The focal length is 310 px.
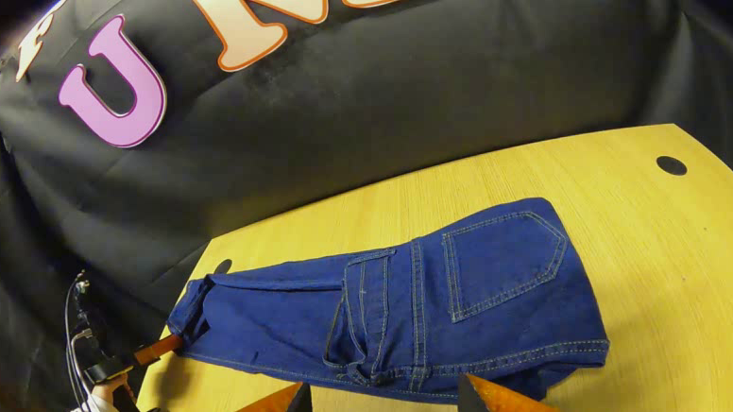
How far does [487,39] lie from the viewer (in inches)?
15.24

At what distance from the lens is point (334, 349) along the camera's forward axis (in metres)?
0.288

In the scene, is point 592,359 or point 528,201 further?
point 528,201

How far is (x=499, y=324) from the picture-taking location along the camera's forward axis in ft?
0.698

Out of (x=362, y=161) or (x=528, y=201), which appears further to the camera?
(x=362, y=161)

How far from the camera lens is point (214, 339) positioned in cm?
41.2

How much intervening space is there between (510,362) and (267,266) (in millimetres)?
423

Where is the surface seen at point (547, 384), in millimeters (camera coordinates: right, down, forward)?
(146, 154, 169)

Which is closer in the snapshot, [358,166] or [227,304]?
[227,304]

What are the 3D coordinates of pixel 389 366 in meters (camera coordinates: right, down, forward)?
(0.021, 0.167, 0.243)

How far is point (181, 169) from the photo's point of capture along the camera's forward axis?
573mm

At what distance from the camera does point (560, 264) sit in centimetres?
22.1

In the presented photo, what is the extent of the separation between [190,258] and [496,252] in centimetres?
80.3

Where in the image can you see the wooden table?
(701, 288)

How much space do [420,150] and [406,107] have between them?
3.91 inches

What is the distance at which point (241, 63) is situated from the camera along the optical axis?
43.2cm

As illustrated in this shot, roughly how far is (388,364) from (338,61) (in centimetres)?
47.9

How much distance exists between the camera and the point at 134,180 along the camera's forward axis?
0.577 metres
